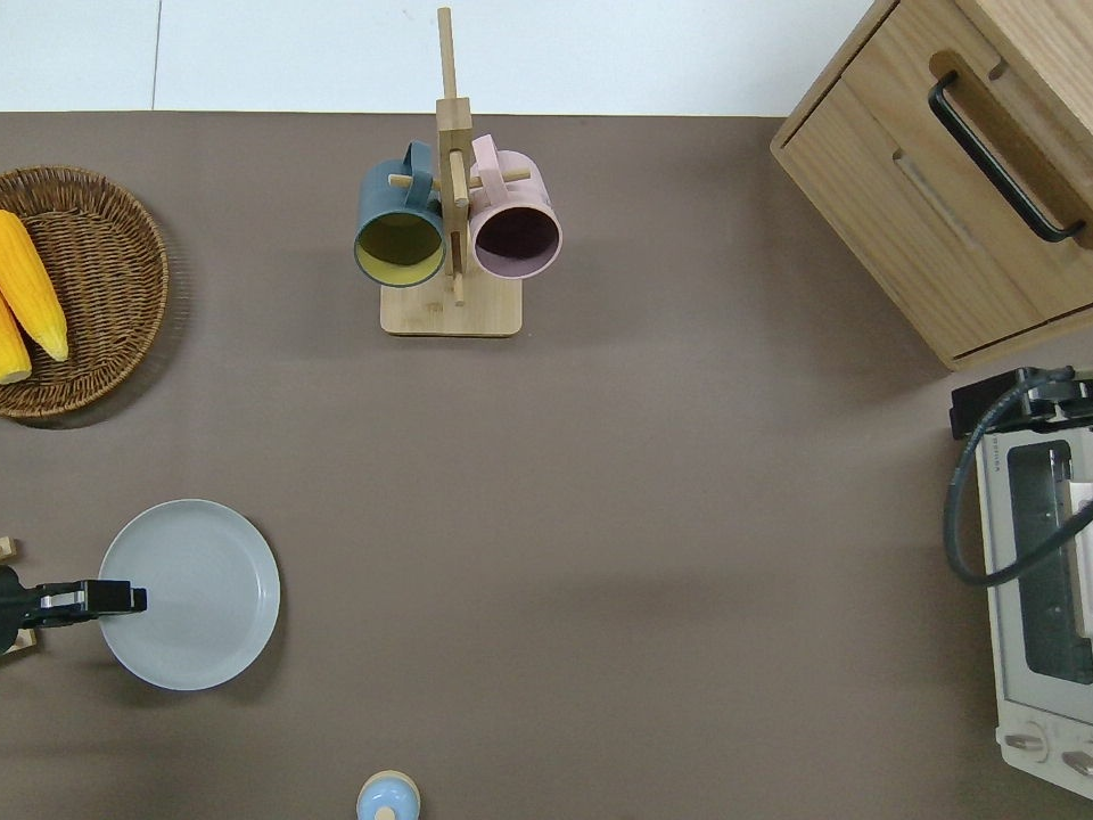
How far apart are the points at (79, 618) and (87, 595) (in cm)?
4.9
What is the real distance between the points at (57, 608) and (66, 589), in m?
0.036
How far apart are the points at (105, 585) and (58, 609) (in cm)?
4.2
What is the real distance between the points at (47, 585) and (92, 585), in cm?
4.6
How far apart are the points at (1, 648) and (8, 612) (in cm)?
3.3
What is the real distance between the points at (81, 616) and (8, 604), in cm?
7.3
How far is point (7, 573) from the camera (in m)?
0.647
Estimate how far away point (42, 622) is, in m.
0.667
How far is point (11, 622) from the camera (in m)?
0.634
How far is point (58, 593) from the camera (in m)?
0.663
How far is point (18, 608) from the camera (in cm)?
63.8
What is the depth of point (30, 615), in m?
0.649
